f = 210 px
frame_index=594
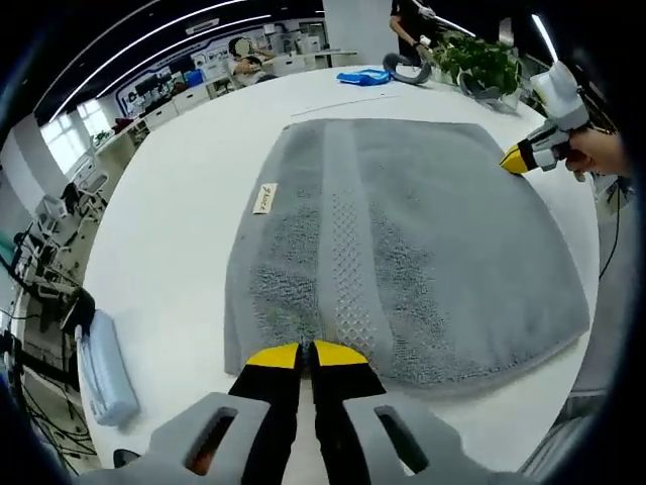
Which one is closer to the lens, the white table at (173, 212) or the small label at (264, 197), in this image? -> The nearer to the camera, of the white table at (173, 212) and the small label at (264, 197), is the small label.
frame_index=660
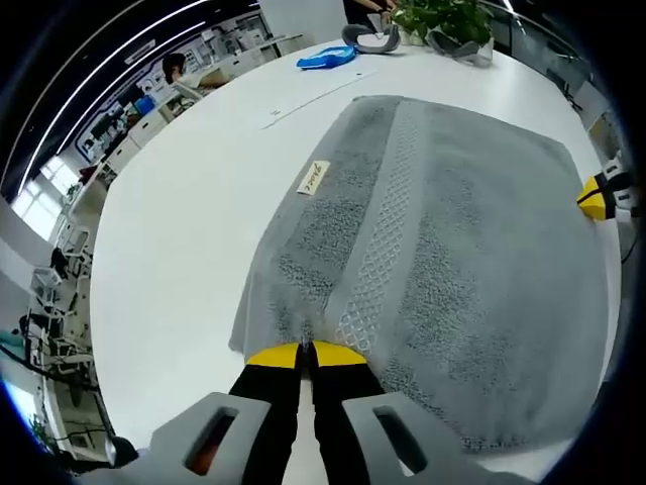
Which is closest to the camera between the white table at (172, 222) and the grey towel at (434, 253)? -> Of the white table at (172, 222) and the grey towel at (434, 253), the camera is closer to the grey towel.
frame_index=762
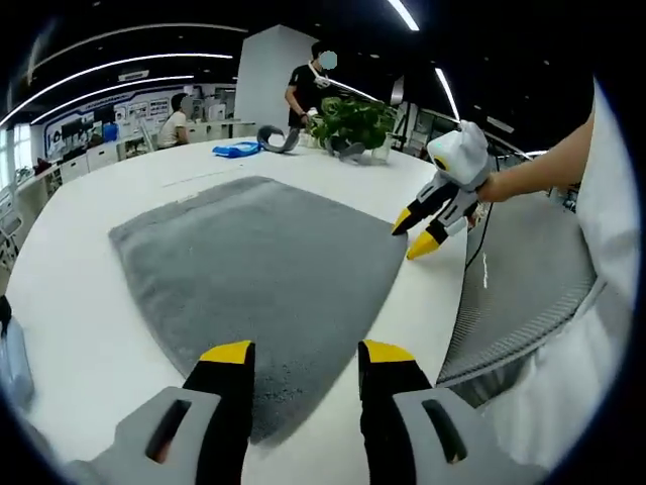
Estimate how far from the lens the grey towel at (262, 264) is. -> Looking through the camera, the grey towel at (262, 264) is about 23.1 centimeters away.
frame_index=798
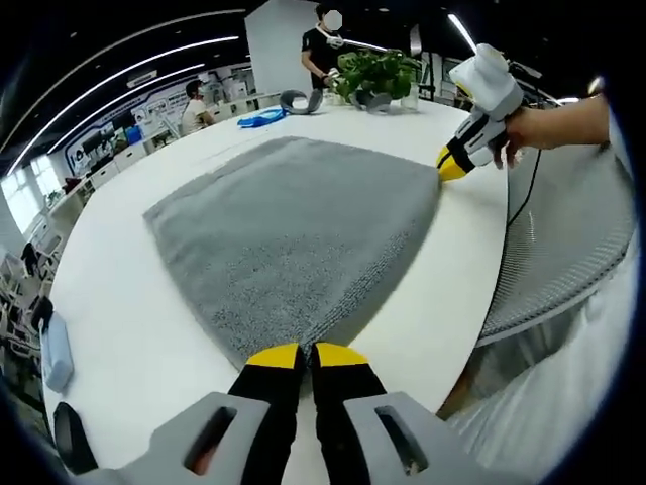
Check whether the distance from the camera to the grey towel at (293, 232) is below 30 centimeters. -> Yes
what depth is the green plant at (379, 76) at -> The camera's distance to the green plant at (379, 76) comes out to 60.9 centimeters.
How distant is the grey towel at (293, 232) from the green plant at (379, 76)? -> Taking depth into account, the green plant at (379, 76) and the grey towel at (293, 232) are 81.9 centimeters apart.
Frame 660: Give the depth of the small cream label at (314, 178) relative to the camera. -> In camera coordinates, the small cream label at (314, 178) has a depth of 17.9 centimeters.
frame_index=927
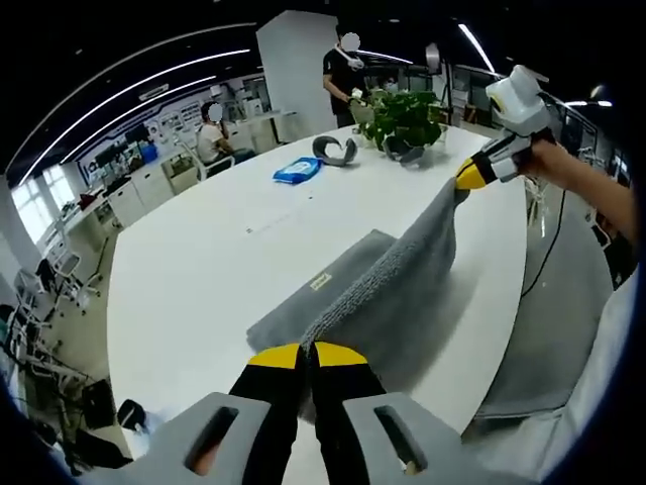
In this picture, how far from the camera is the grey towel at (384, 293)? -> The depth of the grey towel at (384, 293) is 15.0 centimeters.
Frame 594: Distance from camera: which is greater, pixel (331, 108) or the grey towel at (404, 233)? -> Between pixel (331, 108) and the grey towel at (404, 233), the greater distance from the camera belongs to pixel (331, 108).
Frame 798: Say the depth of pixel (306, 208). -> From where the picture was taken, pixel (306, 208) is about 21.3 centimeters away.
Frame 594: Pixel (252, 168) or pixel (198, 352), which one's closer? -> Between pixel (198, 352) and pixel (252, 168), the one closer to the camera is pixel (198, 352).
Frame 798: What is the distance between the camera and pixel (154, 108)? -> Along the camera's viewing axis, pixel (154, 108) is 371.5 centimeters out.
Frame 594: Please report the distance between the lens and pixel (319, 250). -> The depth of pixel (319, 250) is 14.4 centimeters.
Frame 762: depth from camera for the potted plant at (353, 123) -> Measured from the camera, the potted plant at (353, 123) is 76.8 centimeters away.
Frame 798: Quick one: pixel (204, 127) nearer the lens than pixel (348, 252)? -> No
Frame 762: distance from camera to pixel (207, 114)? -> Pixel (207, 114) appears at a camera distance of 278.4 centimeters.
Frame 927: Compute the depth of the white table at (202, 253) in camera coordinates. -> The white table at (202, 253) is at a depth of 49.1 centimeters.
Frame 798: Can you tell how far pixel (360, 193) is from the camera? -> The camera sees pixel (360, 193) at a depth of 22.4 centimeters.
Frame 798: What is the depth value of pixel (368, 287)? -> Pixel (368, 287) lies at roughly 14.0 centimeters from the camera.
